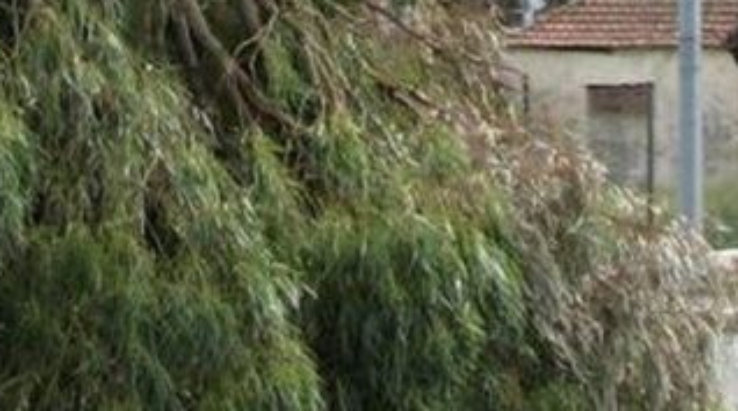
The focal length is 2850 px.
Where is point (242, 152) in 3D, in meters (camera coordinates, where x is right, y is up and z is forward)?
(-0.62, 0.26, 14.00)

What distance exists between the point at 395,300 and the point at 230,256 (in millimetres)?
860

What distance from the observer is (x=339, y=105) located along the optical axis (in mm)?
14500

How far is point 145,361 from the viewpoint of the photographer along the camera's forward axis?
1262 cm

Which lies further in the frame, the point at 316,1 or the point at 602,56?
the point at 602,56

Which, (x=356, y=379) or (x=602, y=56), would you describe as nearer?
(x=356, y=379)

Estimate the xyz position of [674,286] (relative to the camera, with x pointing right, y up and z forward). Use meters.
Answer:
(1.58, -0.42, 14.86)

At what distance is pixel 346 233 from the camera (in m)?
13.6

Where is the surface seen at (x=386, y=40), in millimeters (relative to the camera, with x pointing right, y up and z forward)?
(93, 887, 15371)

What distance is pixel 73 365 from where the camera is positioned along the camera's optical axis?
41.7 feet

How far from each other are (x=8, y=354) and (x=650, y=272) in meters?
3.63

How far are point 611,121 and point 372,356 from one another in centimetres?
3346

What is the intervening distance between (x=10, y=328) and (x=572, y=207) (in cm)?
324

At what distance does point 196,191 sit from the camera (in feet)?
43.0

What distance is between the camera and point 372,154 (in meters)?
14.2

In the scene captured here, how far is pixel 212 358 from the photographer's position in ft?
41.7

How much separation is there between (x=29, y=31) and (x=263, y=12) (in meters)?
1.80

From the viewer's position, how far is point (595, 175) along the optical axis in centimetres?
1497

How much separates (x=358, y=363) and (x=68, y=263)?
1.62 metres

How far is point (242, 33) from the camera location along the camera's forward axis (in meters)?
14.8
